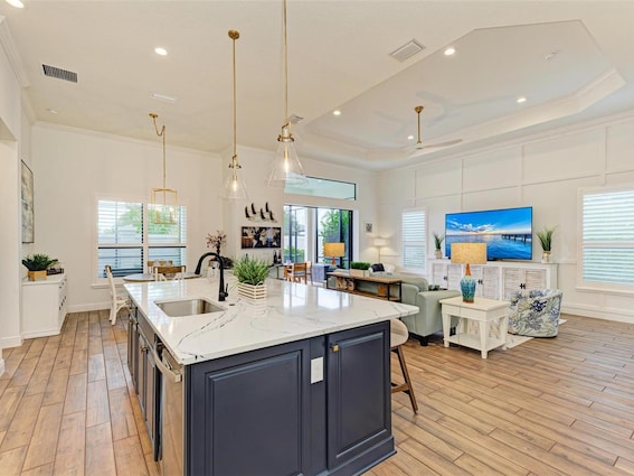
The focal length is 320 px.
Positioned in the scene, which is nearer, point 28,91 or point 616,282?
point 28,91

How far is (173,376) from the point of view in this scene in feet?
4.75

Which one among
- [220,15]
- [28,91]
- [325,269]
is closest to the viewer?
[220,15]

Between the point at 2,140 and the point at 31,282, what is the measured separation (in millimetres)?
1923

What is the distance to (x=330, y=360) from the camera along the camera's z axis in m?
1.84

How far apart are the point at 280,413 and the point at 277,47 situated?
346 centimetres

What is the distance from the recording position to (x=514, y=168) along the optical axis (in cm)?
675

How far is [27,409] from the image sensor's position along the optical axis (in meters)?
2.67

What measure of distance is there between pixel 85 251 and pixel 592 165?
9468 millimetres

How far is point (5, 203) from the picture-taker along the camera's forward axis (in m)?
3.90

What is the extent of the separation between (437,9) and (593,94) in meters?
3.84

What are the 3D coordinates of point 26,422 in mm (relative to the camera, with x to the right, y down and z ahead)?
(-2252, 1430, 2480)

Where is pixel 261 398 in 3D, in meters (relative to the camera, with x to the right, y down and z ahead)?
(-0.28, 0.79, 1.58)

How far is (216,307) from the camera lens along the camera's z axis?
96.0 inches

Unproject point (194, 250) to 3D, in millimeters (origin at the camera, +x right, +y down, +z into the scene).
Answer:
(-2794, 282, 7266)

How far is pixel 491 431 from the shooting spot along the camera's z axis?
238 cm

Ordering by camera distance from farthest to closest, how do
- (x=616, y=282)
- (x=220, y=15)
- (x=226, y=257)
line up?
(x=226, y=257) > (x=616, y=282) > (x=220, y=15)

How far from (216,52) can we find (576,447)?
4.73m

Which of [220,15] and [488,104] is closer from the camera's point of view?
[220,15]

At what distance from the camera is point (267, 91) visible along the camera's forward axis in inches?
176

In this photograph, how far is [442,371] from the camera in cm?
347

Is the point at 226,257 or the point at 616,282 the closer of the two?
the point at 616,282

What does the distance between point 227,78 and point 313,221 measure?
277 inches
